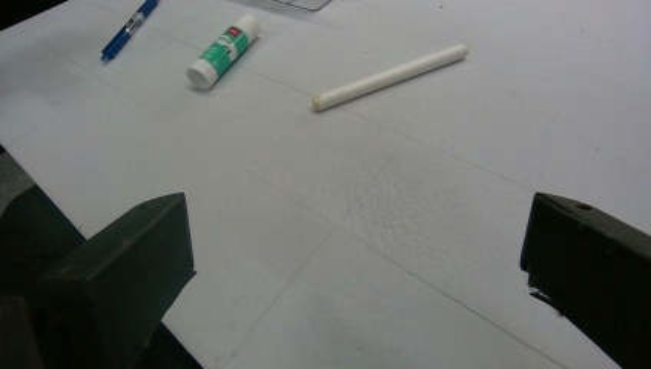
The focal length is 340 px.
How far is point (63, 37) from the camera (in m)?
0.419
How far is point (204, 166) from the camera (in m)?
0.263
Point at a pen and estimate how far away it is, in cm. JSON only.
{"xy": [131, 28], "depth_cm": 40.1}
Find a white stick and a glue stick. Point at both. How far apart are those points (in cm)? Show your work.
White stick: pixel (392, 79), depth ≈ 28.6 cm
Glue stick: pixel (223, 51), depth ≈ 32.1 cm
Offset across the image ≈ 16.0 cm
Depth offset = 32.1 − 28.6 = 3.5 cm
Straight-line distance = √(offset across the image² + depth offset²) = √(16.0² + 3.5²) = 16.4 cm
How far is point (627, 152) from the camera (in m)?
0.223
